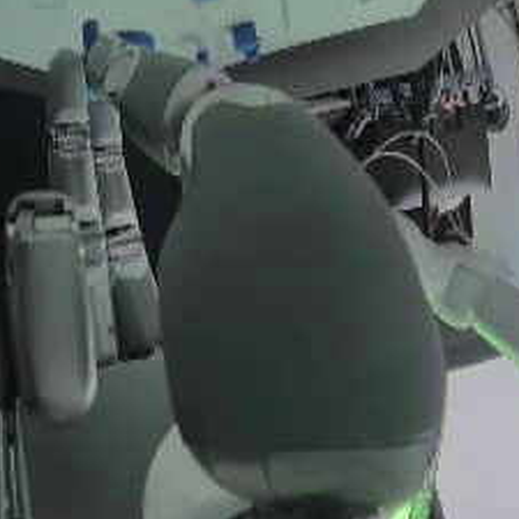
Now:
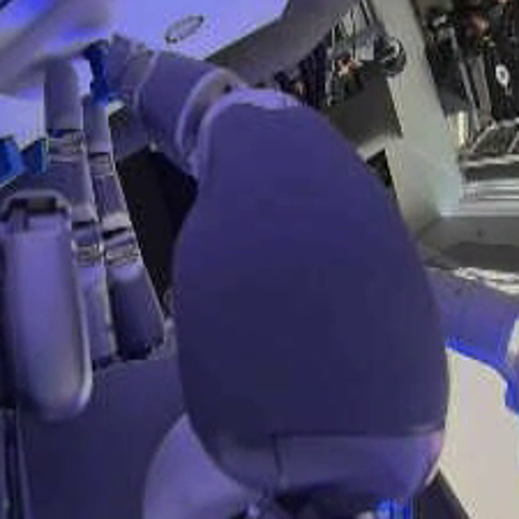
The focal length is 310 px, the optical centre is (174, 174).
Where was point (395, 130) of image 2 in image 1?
[485, 181]
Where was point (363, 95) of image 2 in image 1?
[460, 135]
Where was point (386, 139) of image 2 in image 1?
[474, 186]
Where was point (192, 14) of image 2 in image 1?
out of view
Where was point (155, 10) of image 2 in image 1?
out of view
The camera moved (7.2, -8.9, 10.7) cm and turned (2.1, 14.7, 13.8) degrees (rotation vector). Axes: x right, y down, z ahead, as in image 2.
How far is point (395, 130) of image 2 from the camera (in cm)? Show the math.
Same point in image 1: (485, 181)
Lens distortion: too large to triangulate
Estimated depth ~ 131.8 cm
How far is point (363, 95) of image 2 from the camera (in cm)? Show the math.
Same point in image 1: (460, 135)
Lens distortion: too large to triangulate
Estimated depth ~ 136.2 cm
